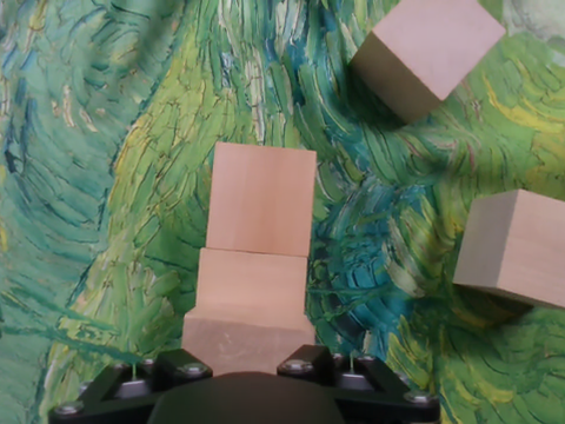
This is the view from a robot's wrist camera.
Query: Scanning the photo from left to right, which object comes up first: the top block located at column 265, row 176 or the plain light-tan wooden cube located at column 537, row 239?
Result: The top block.
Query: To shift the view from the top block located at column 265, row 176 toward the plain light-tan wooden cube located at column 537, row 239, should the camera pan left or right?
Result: Right.
